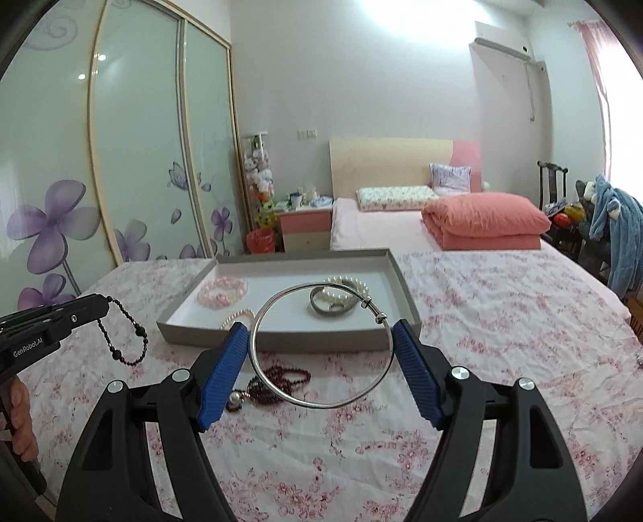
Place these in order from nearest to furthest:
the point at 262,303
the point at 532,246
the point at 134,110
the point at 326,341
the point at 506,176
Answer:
1. the point at 326,341
2. the point at 262,303
3. the point at 134,110
4. the point at 532,246
5. the point at 506,176

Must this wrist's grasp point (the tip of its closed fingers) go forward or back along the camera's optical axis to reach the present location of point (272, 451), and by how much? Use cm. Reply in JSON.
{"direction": "forward", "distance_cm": 2.5}

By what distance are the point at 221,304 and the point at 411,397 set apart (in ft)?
0.956

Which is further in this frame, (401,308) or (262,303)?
(262,303)

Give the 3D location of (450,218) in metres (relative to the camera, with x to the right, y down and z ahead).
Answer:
(0.621, -0.205, 1.069)

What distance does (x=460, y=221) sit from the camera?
3.436 ft

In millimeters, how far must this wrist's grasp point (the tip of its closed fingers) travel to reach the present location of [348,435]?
115

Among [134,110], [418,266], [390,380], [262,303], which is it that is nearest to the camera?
[390,380]

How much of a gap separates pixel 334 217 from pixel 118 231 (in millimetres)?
1459

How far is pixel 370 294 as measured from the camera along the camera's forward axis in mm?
353

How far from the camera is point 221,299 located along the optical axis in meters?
0.352

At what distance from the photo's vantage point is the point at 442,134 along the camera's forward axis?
6.347 ft

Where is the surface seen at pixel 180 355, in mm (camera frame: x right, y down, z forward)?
(-175, 119, 258)

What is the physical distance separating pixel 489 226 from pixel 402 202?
82.8cm

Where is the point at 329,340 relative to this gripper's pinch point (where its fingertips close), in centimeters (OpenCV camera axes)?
(0.7, 4.6, 11.7)

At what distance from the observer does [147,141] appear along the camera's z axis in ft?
3.301

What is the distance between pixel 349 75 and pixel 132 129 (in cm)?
184.6

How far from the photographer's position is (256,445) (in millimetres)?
159

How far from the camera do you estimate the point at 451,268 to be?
0.397 meters

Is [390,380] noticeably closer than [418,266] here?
Yes

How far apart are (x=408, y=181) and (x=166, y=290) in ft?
7.065

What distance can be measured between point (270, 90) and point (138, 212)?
5.552 feet

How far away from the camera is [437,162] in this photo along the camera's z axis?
198.5cm

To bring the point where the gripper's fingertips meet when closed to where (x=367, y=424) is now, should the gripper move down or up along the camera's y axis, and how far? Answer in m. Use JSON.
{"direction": "down", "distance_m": 0.101}

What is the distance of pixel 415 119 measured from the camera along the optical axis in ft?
6.275

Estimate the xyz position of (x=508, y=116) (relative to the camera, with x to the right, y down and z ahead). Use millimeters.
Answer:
(1984, -1526, 1714)

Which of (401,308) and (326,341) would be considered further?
(401,308)
